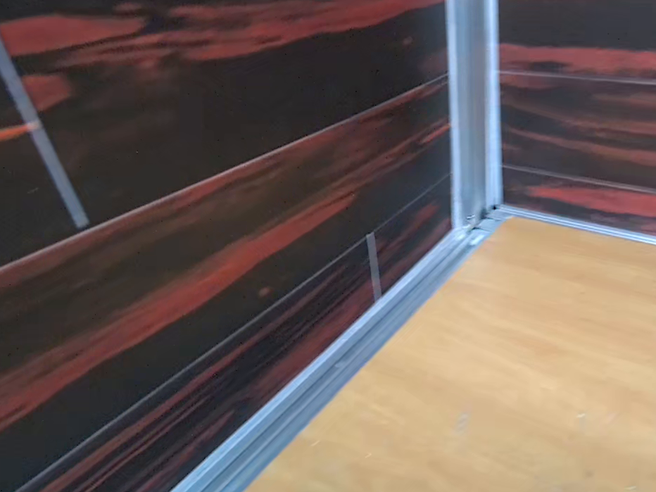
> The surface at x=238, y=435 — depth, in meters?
0.391
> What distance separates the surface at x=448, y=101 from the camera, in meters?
0.529
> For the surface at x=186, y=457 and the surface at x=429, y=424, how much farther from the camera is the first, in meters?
0.058
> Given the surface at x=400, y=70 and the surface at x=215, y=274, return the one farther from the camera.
surface at x=400, y=70
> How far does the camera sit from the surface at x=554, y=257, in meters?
0.447
